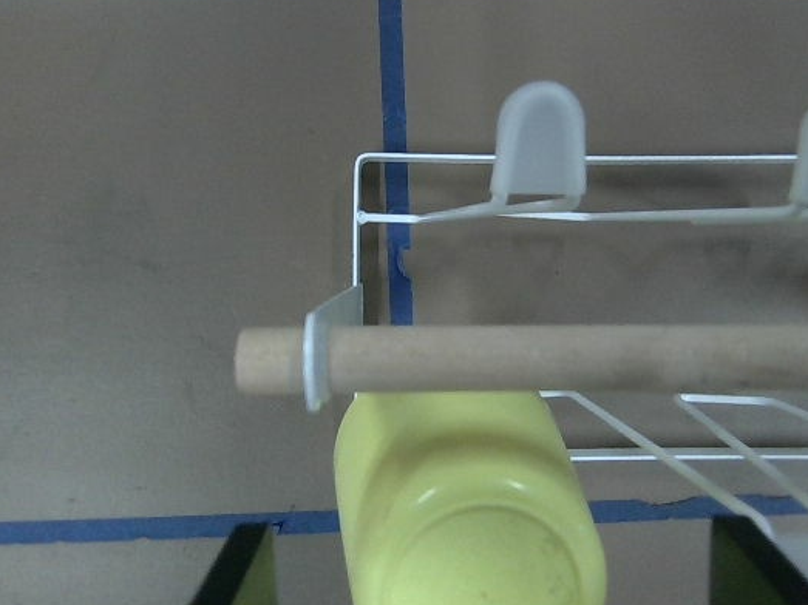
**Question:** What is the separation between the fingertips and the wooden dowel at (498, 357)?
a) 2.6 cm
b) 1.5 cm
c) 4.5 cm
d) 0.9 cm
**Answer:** c

